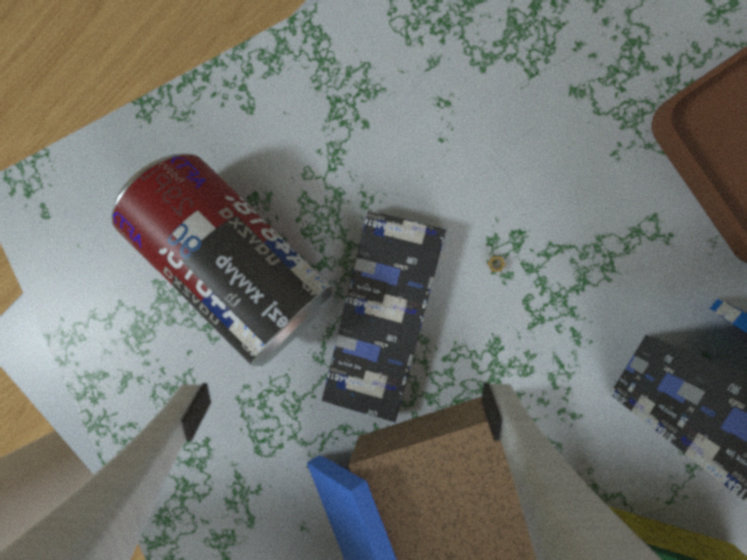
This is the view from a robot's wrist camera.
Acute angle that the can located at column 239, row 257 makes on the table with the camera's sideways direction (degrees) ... 44
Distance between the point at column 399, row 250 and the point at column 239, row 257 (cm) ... 9.5
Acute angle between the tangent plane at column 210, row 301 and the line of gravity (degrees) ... 67
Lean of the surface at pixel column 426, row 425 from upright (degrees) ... 0
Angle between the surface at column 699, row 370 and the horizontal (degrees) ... 90
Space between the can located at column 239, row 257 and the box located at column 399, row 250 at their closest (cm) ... 0.9
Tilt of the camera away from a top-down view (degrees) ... 8
